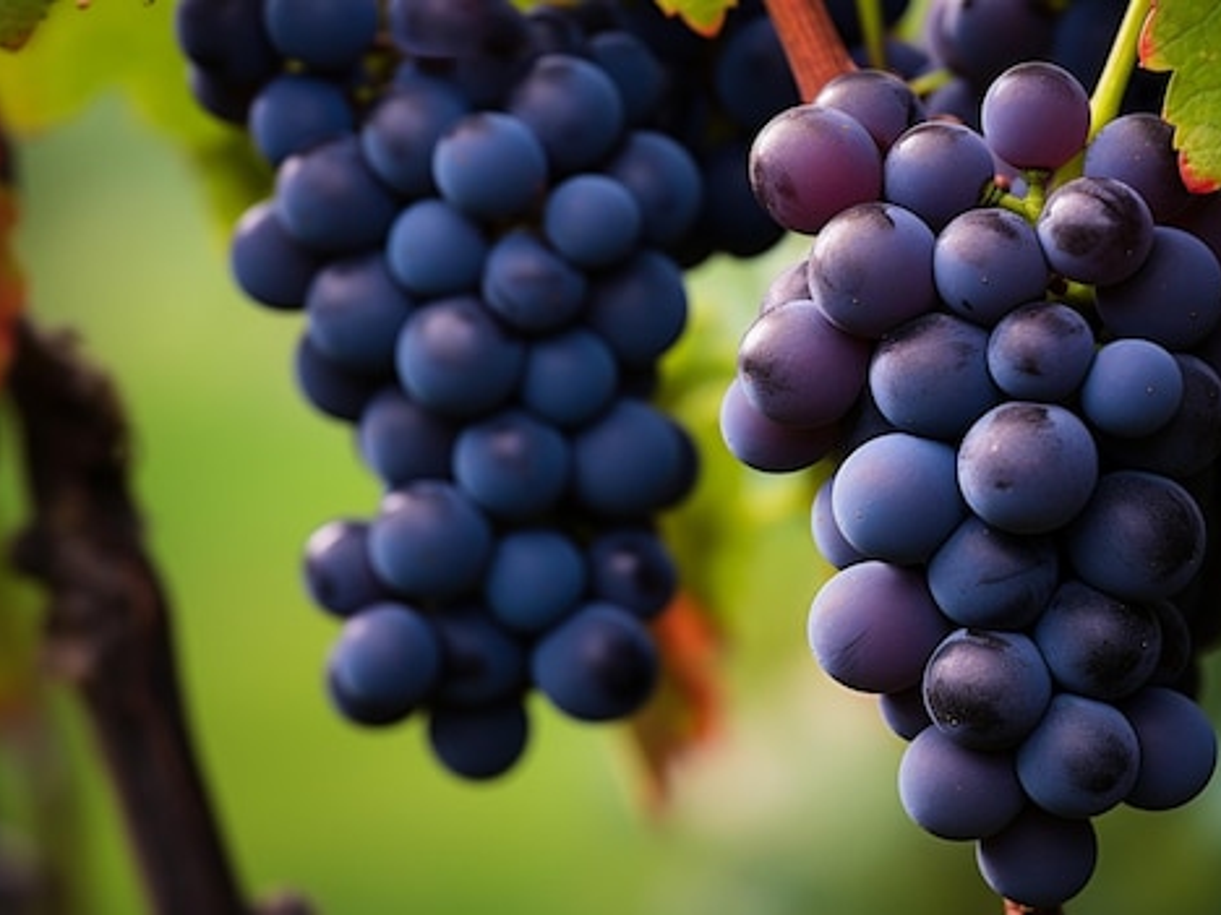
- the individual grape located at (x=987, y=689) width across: 1.5cm
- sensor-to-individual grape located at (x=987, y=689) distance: 37.7cm
